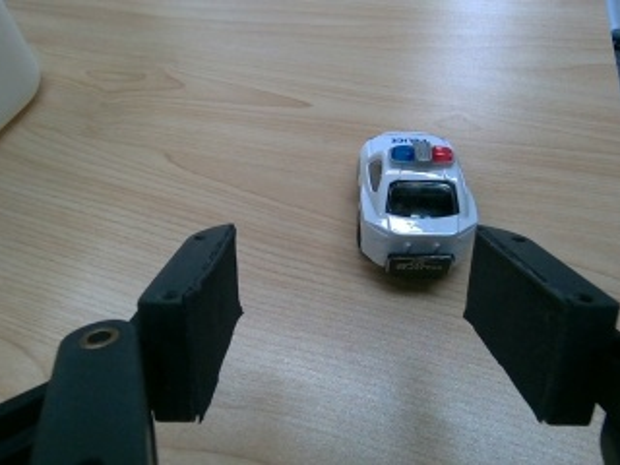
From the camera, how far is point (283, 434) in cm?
12.8 centimeters

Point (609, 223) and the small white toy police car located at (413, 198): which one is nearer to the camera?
The small white toy police car located at (413, 198)

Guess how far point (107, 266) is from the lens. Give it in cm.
16.6 centimeters

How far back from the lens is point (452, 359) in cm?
13.8 centimeters

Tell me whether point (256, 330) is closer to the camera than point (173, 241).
Yes

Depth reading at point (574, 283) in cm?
7.2 centimeters

